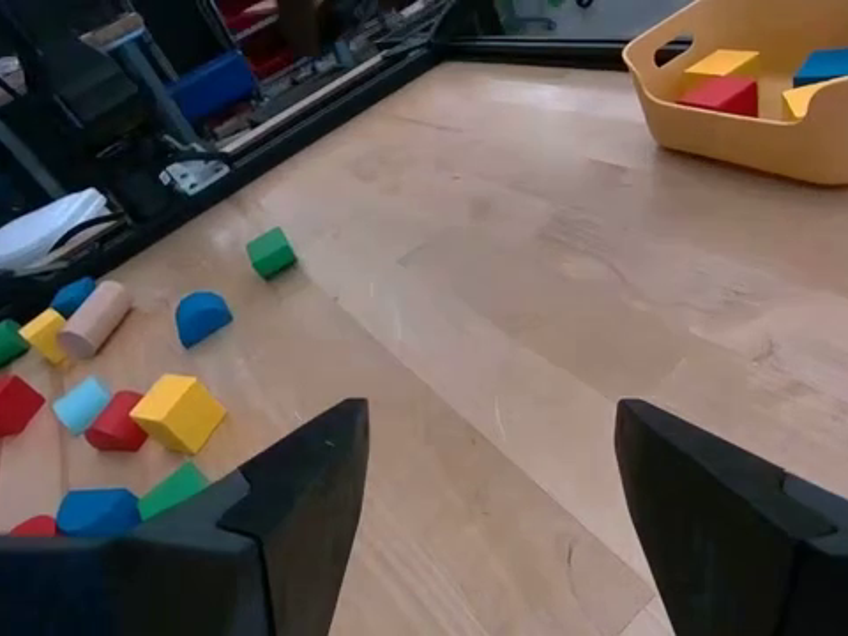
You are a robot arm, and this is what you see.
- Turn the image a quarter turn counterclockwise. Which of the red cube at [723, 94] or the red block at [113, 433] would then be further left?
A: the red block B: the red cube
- B
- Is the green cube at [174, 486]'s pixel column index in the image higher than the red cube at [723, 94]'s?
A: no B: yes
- A
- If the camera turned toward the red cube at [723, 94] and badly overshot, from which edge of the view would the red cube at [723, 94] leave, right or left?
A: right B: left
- B
